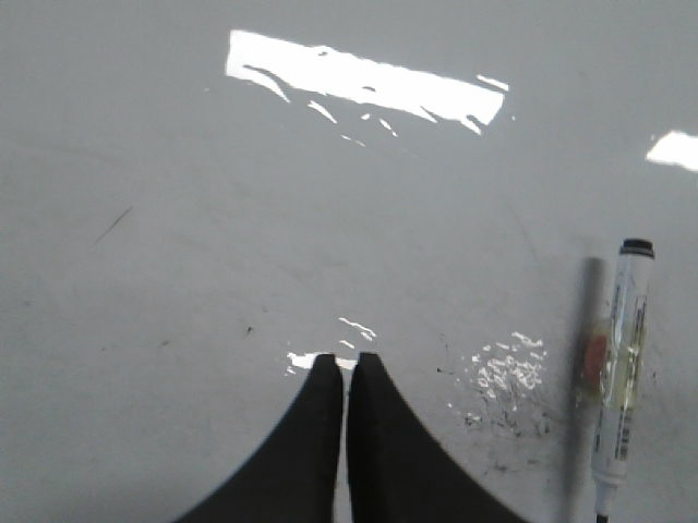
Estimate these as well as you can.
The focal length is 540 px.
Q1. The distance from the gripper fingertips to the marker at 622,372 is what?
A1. That's about 209 millimeters.

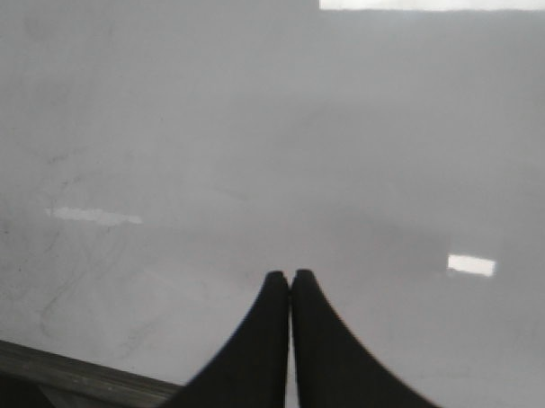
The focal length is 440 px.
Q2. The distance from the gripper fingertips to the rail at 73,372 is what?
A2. That's about 238 millimeters.

